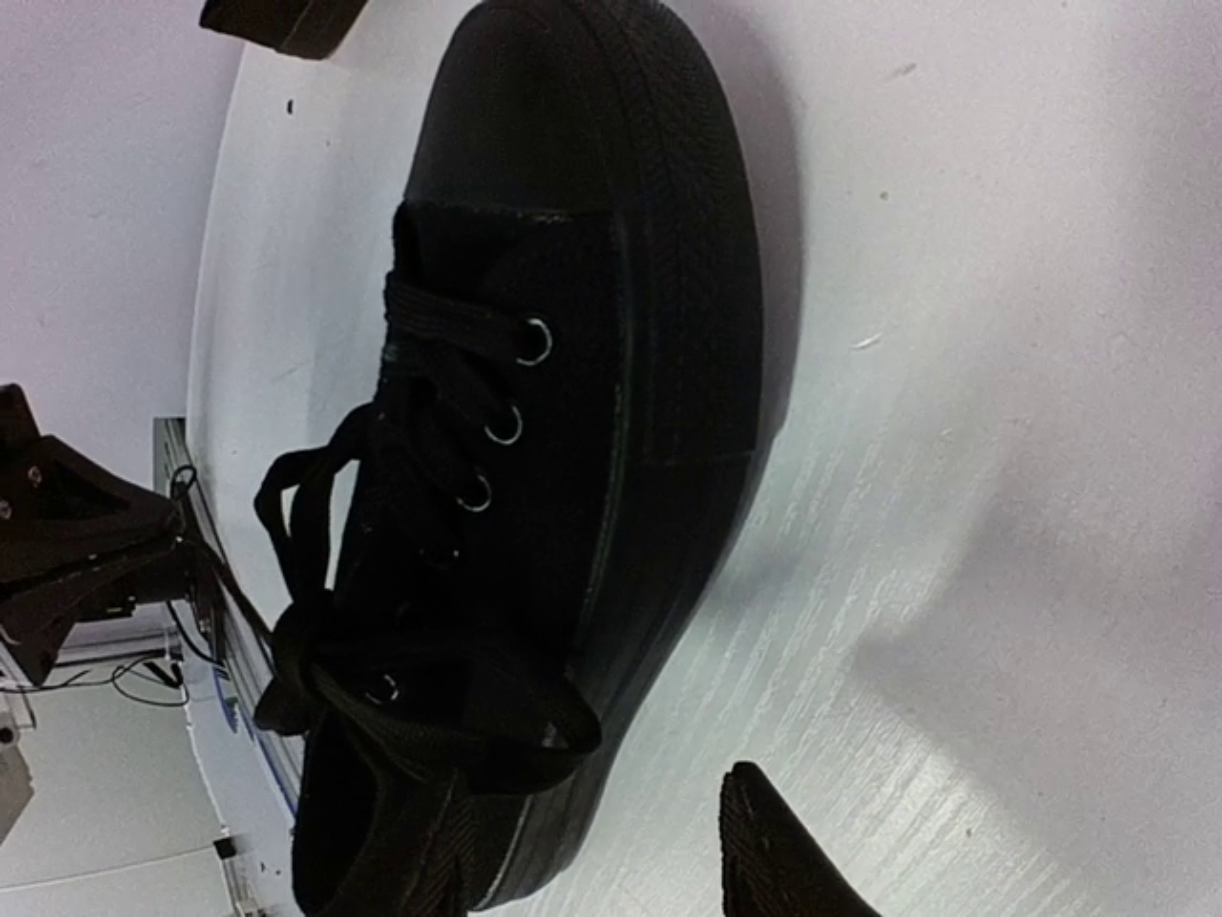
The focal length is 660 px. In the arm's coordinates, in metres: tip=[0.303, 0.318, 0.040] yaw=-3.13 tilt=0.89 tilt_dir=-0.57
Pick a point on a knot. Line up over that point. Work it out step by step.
Knot: at (294, 650)
Going straight down, the gripper lands at: (764, 706)
Error right in the picture ≈ -0.062 m
Error up in the picture ≈ 0.013 m
Picture right, in the arm's axes = (cos(yaw), sin(yaw)) = (cos(-3.13), sin(-3.13)) = (-1.000, -0.012)
Picture up, in the arm's axes = (-sin(yaw), cos(yaw)) = (0.012, -1.000)
Move = error right · picture right + error up · picture up = -0.062 · (-1.000, -0.012) + 0.013 · (0.012, -1.000) = (0.062, -0.012) m
Target = tip + move = (0.303, 0.318) + (0.062, -0.012) = (0.365, 0.306) m
Distance to move = √(0.062² + (-0.012)²) = 0.063 m
Lined up to begin with (within 0.02 m)? 0.063 ≥ 0.02, so no
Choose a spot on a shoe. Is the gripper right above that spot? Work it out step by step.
Shoe: at (554, 438)
Going straight down, the gripper lands at: (764, 706)
Error right in the picture ≈ -0.020 m
Error up in the picture ≈ 0.054 m
Picture right, in the arm's axes = (cos(yaw), sin(yaw)) = (cos(-3.13), sin(-3.13)) = (-1.000, -0.012)
Picture up, in the arm's axes = (-sin(yaw), cos(yaw)) = (0.012, -1.000)
Move = error right · picture right + error up · picture up = -0.020 · (-1.000, -0.012) + 0.054 · (0.012, -1.000) = (0.021, -0.054) m
Target = tip + move = (0.303, 0.318) + (0.021, -0.054) = (0.324, 0.264) m
Distance to move = √(0.021² + (-0.054)²) = 0.058 m
Lined up (within 0.02 m)? 0.058 ≥ 0.02, so no
